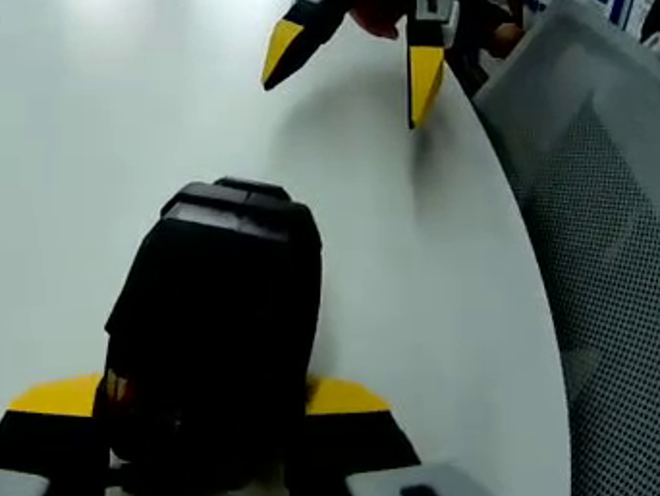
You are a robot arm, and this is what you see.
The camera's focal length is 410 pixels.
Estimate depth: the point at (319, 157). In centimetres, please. about 25.7 cm
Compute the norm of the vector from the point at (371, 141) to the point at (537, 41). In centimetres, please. about 21.7 cm
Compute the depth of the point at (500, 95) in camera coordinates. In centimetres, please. about 35.9 cm
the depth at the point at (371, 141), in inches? about 11.2 in
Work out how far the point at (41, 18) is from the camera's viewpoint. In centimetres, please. about 32.9 cm
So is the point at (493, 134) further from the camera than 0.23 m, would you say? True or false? true
